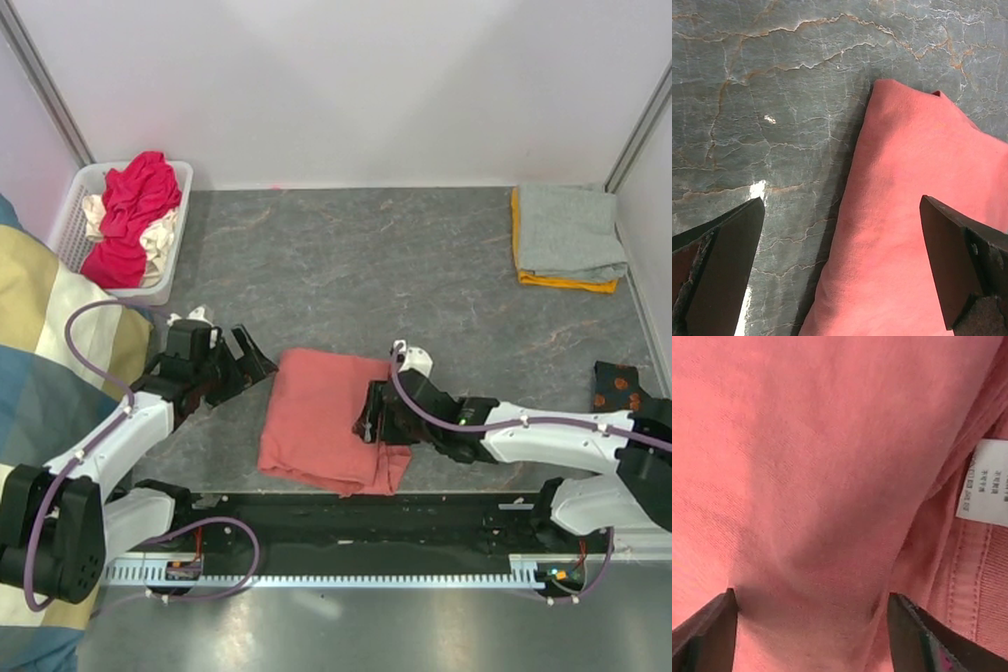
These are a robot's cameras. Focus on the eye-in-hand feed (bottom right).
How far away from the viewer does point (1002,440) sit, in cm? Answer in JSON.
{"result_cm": 14.2}
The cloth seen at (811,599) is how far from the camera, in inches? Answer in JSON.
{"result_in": 5.5}
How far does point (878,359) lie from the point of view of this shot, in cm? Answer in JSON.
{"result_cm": 11.9}
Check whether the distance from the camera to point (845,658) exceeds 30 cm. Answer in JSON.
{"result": false}
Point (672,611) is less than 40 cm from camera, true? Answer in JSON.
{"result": true}
